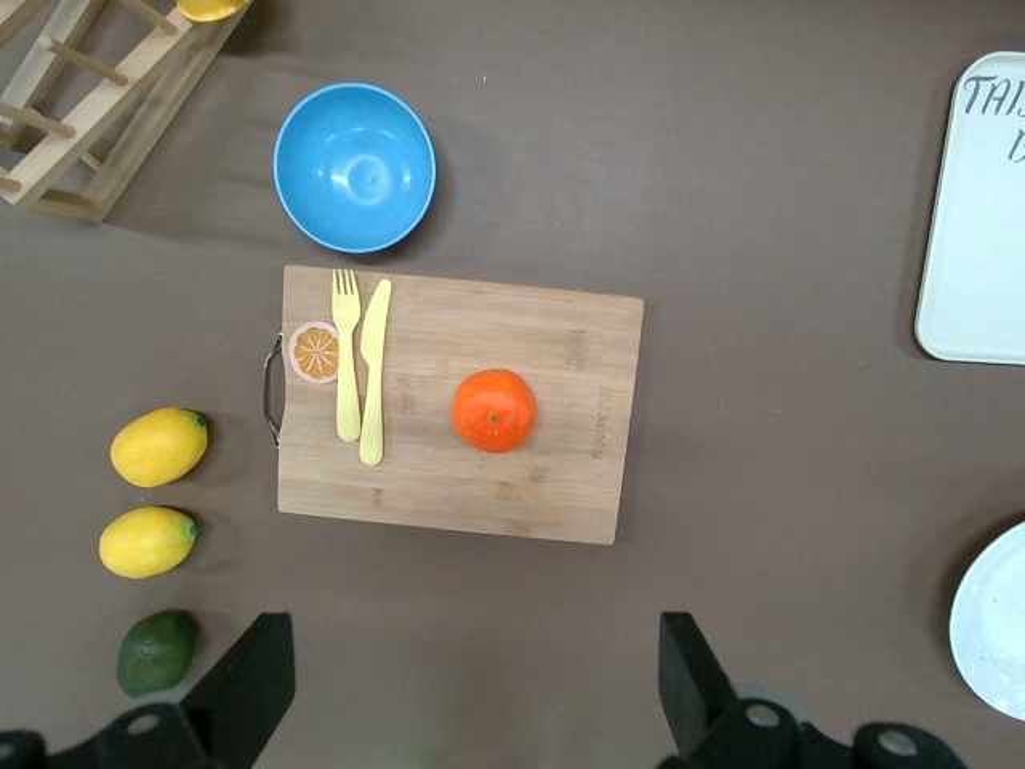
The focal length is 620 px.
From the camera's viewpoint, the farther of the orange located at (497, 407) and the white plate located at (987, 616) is the white plate.
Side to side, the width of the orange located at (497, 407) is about seven centimetres.
